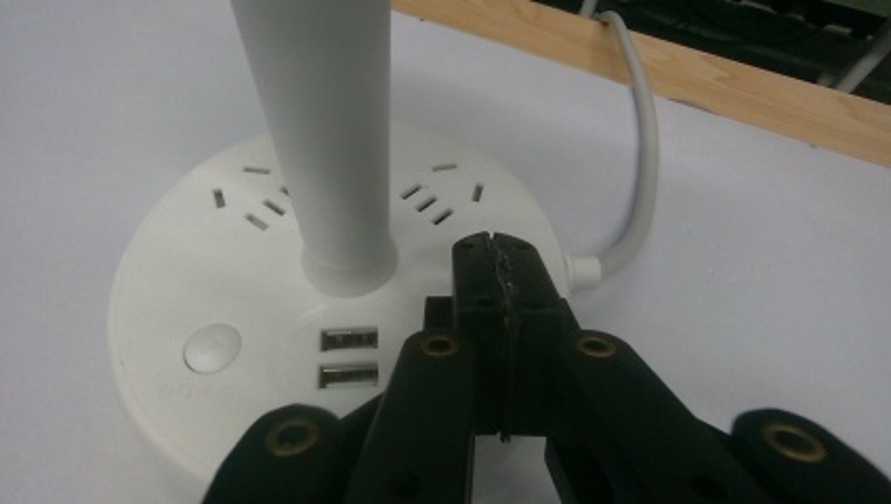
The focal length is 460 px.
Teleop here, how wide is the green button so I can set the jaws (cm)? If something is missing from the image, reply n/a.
n/a
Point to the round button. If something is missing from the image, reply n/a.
(211, 347)
